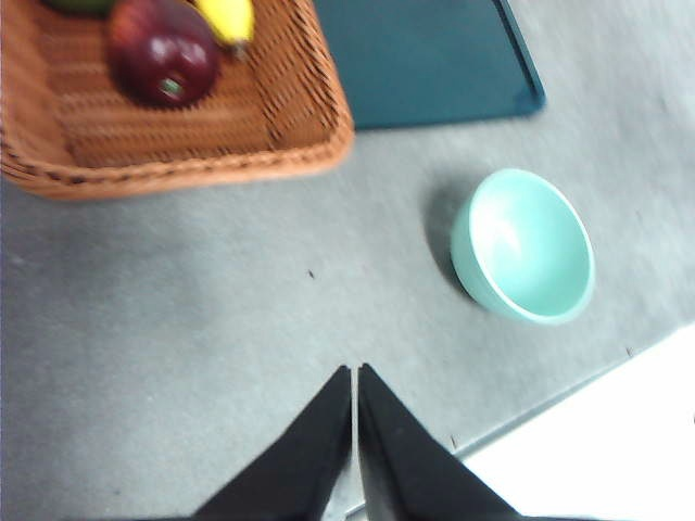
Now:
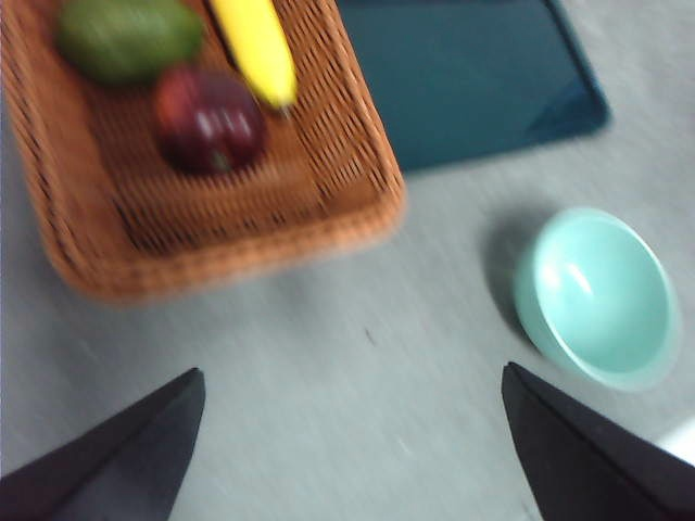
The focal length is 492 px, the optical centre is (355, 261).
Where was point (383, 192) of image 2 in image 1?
[334, 132]
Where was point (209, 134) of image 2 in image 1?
[163, 58]
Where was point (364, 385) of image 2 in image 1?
[305, 319]
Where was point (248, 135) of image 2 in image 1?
[202, 65]
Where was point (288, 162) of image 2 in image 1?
[240, 104]
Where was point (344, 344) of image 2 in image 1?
[287, 279]
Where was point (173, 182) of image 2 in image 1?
[124, 110]
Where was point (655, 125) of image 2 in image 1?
[585, 114]
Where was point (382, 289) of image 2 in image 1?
[327, 232]
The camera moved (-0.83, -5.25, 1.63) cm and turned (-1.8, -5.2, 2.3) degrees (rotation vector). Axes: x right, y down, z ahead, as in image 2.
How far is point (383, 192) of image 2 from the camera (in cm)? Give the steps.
Same point in image 1: (334, 132)
Lens distortion: small
Corrected for the turn = (334, 132) rotated by (1.8, 5.2, -2.3) degrees = (373, 115)
Shift in y = 115 - 192 = -77 px
Pixels from centre = 115 - 261 = -146 px
Depth = (focal length * move down - pixels from centre * move ahead) / shift = (492 * (-5.25) - (-146) * 1.63) / (-77) = (-2583 - (-237.98)) / (-77) = -2345.02 / (-77) = 30.5 cm
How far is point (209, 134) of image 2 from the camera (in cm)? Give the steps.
Same point in image 1: (163, 58)
Lens distortion: small
Corrected for the turn = (163, 58) rotated by (1.8, 5.2, -2.3) degrees = (203, 53)
Shift in y = 53 - 134 = -81 px
Pixels from centre = 53 - 261 = -208 px
Depth = (focal length * move down - pixels from centre * move ahead) / shift = (492 * (-5.25) - (-208) * 1.63) / (-81) = (-2583 - (-339.04)) / (-81) = -2243.96 / (-81) = 27.7 cm
